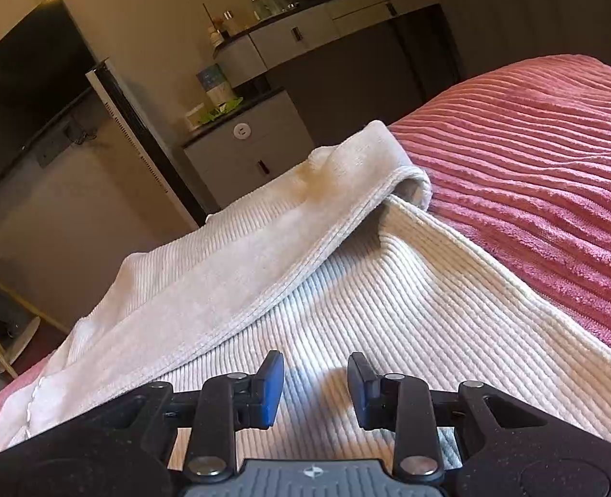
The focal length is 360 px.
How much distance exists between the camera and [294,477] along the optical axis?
5.2cm

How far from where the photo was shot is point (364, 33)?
1455mm

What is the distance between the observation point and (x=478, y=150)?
0.233 m

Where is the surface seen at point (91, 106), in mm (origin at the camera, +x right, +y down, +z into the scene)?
(-955, -657, 1314)

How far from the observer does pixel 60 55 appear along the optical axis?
110.7 cm

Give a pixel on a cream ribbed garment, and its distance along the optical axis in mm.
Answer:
[381,297], 173 mm

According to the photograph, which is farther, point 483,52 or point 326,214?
point 483,52

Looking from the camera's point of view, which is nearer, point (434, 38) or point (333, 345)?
point (333, 345)

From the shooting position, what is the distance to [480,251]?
0.158 meters

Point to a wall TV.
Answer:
(15, 110)

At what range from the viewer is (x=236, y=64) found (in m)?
1.087

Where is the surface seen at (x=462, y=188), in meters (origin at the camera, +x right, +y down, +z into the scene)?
(0.098, -0.039, 0.209)

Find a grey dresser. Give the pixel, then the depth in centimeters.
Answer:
(250, 153), 115.9 centimeters

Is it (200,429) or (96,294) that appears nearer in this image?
(200,429)

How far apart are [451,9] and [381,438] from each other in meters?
1.472

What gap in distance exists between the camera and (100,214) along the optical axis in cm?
151.2

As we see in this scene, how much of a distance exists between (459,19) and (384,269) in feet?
4.497

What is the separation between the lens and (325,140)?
64.59 inches

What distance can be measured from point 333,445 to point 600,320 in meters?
0.115

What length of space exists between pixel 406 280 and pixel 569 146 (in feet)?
0.514

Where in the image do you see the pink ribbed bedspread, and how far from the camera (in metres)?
(572, 181), 0.158 metres
